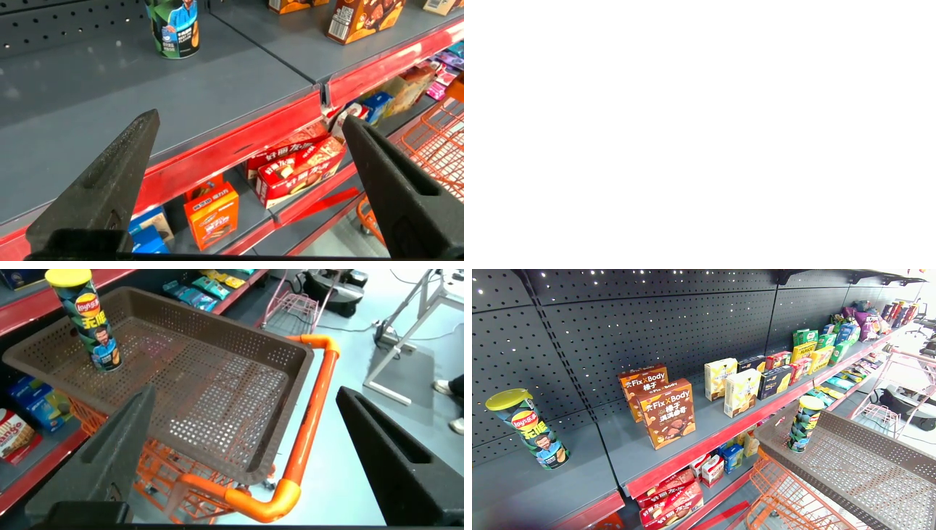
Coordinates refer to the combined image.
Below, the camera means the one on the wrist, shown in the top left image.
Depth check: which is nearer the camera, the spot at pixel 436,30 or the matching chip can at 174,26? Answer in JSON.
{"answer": "matching chip can at 174,26"}
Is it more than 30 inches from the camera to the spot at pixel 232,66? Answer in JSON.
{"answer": false}
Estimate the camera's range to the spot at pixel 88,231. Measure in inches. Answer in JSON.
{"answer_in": 2.6}
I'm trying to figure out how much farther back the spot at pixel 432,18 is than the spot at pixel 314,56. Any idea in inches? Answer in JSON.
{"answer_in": 3.8}
